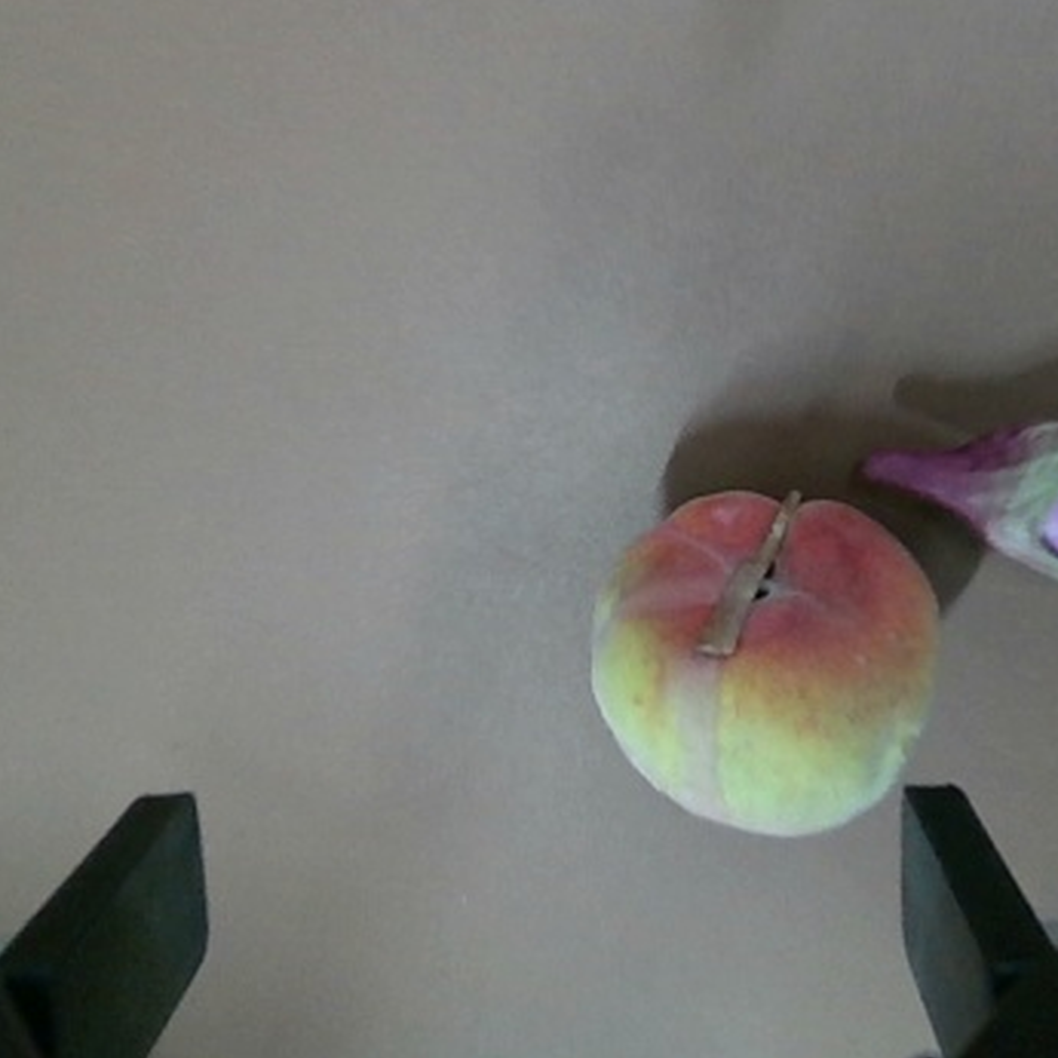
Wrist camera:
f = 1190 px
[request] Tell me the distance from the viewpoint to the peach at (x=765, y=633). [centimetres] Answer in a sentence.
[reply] In camera coordinates, the peach at (x=765, y=633) has a depth of 23.4 cm.
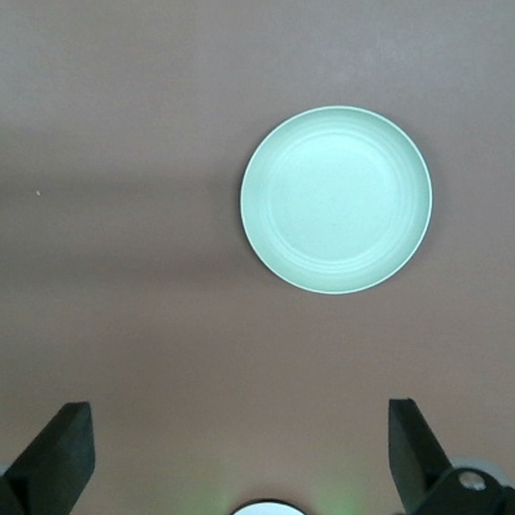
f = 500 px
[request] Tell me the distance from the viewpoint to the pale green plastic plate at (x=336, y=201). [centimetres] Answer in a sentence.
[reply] In camera coordinates, the pale green plastic plate at (x=336, y=201) has a depth of 60.2 cm.
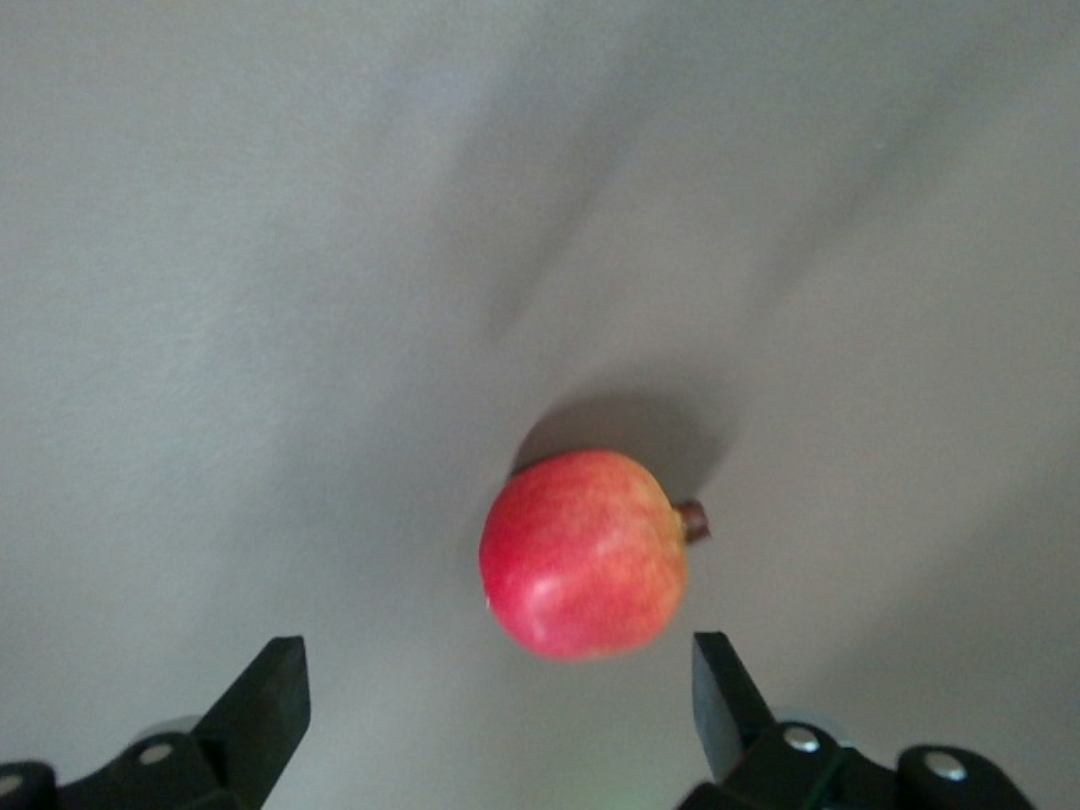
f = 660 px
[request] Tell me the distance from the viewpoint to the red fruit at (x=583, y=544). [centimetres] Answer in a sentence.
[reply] In camera coordinates, the red fruit at (x=583, y=544) has a depth of 21.4 cm.
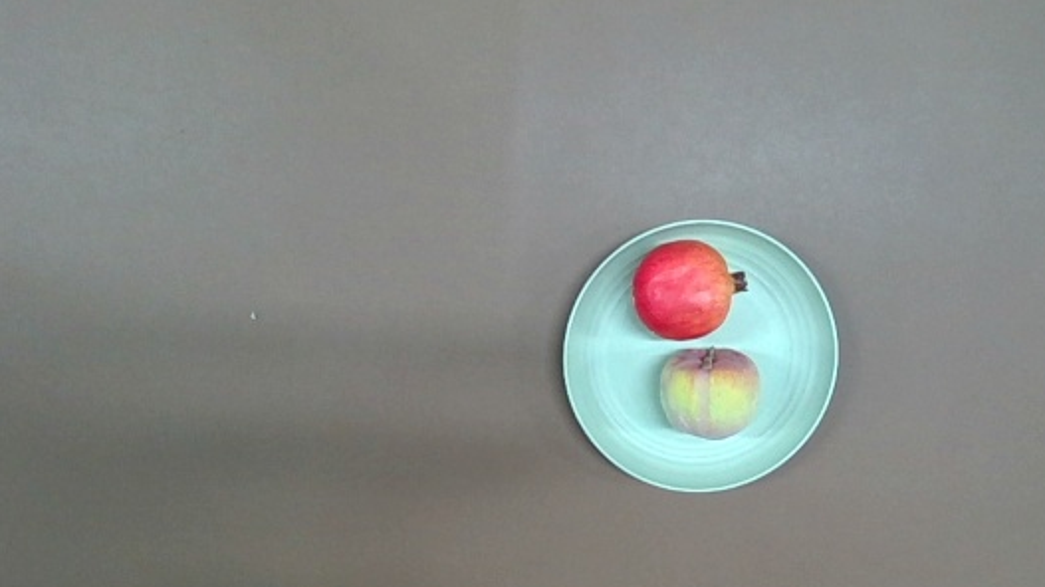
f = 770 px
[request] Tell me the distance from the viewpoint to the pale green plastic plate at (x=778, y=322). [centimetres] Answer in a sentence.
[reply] In camera coordinates, the pale green plastic plate at (x=778, y=322) has a depth of 63.5 cm.
